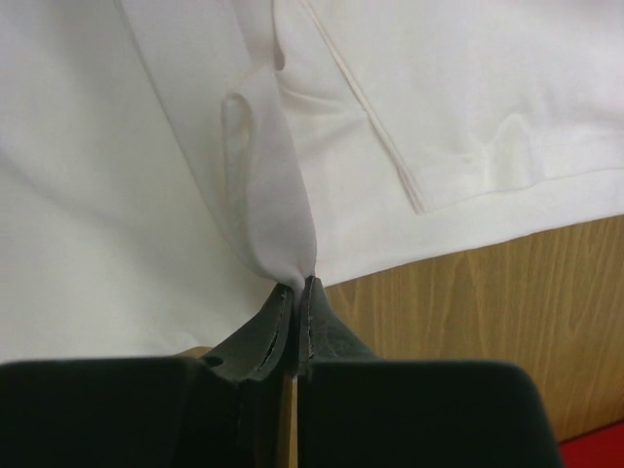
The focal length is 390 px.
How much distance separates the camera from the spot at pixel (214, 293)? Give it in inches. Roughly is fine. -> ~7 inches
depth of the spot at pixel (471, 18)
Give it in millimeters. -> ~175 millimeters
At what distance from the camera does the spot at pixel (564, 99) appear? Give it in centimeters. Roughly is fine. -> ~20 centimeters
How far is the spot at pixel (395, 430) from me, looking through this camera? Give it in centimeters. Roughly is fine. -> ~3 centimeters
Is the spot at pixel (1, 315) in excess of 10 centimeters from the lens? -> yes
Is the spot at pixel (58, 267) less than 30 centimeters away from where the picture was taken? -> yes
